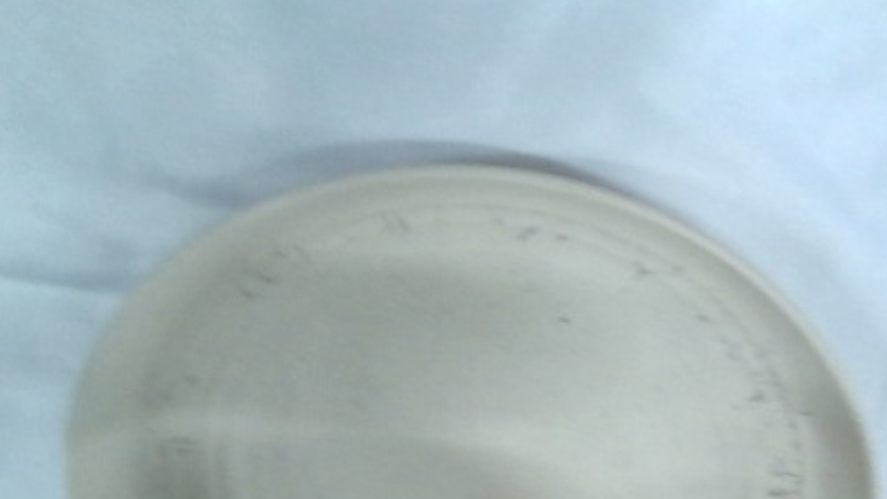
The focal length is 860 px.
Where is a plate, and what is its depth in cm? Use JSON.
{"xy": [479, 411], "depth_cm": 24.8}
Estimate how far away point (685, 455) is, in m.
0.253
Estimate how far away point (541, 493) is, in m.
0.261
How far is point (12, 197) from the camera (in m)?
0.224
